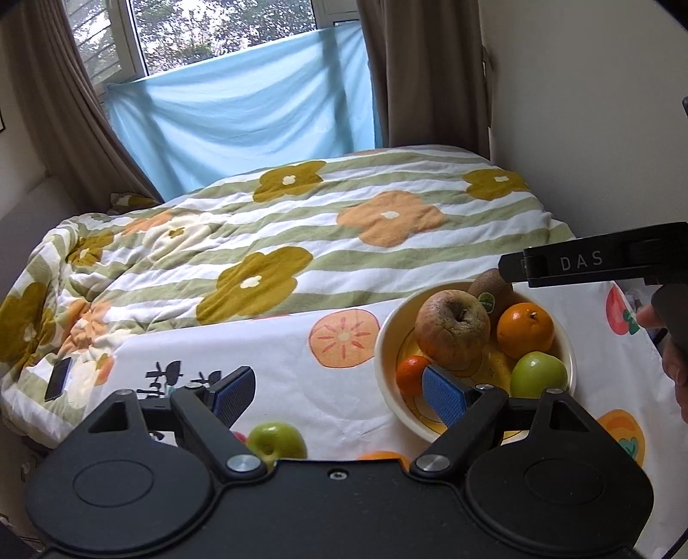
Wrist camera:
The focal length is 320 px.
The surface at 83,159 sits 45.0 inches from the camera.
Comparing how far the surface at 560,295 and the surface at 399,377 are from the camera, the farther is the surface at 560,295.
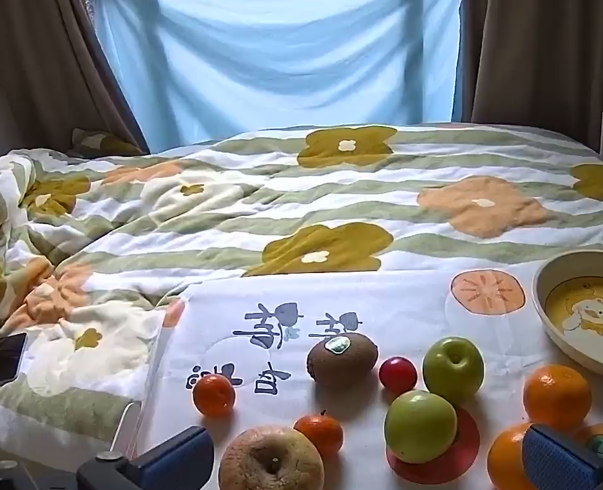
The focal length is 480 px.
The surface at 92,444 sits 24.2 inches from the camera.
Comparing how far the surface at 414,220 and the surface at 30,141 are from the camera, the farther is the surface at 30,141.
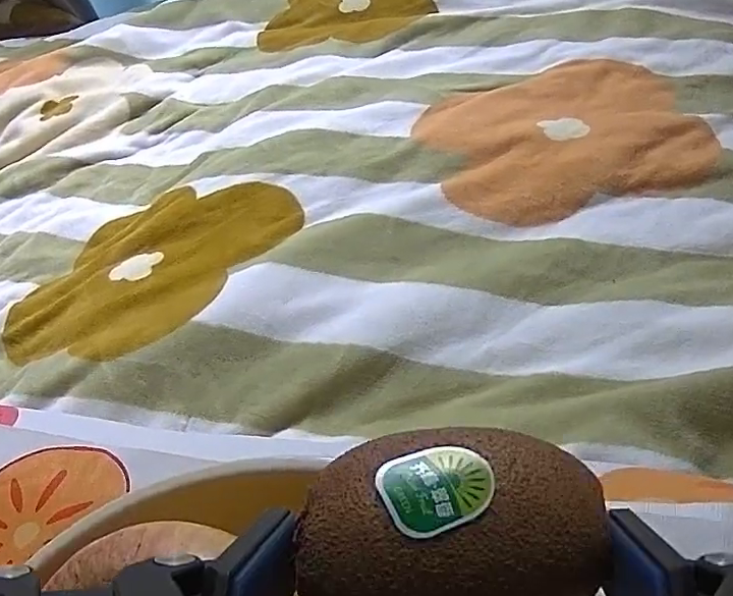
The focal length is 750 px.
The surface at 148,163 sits 33.2 inches from the camera.
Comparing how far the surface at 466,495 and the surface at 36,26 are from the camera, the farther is the surface at 36,26.
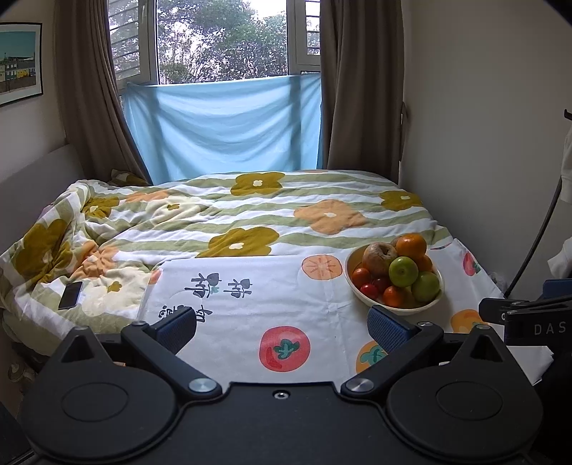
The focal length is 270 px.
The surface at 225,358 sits 14.2 inches from the camera.
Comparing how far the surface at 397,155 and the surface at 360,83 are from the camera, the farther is the surface at 397,155.
